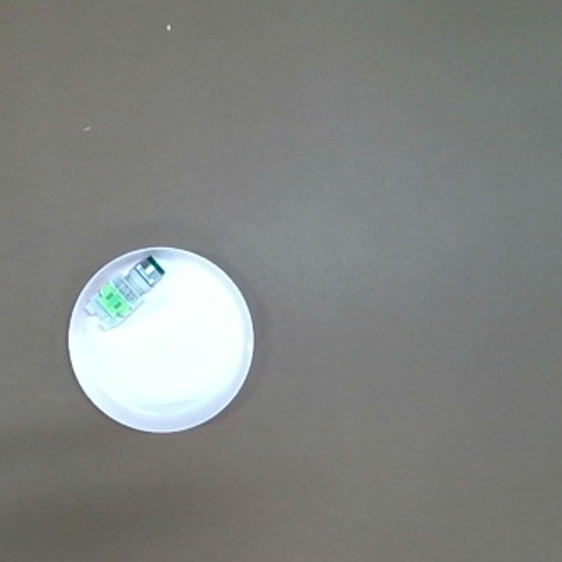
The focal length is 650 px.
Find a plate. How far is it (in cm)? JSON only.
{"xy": [169, 367], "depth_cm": 66.3}
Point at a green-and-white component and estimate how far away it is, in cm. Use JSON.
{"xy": [122, 295], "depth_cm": 63.4}
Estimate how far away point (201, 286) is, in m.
0.656
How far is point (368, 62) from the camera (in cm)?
64.3
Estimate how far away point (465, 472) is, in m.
0.670
